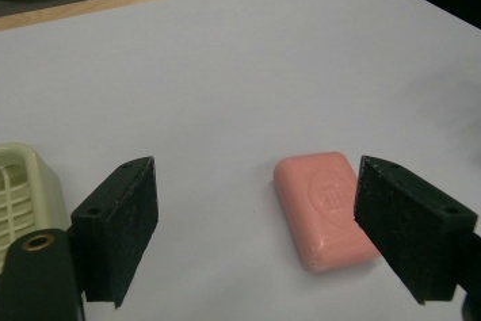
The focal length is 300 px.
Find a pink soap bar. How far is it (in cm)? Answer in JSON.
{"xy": [315, 178], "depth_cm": 19.8}
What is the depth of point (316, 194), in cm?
19.1
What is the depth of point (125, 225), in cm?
7.4
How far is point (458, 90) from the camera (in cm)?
30.9
